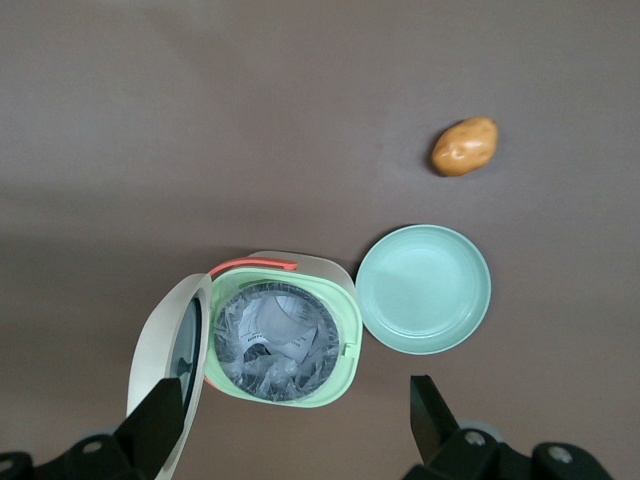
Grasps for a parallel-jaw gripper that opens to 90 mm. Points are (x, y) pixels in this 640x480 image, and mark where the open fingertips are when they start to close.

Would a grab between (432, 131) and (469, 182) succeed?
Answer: Yes

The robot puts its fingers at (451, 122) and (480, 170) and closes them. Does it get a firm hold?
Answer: Yes

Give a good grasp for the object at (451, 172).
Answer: [[449, 120], [476, 176]]

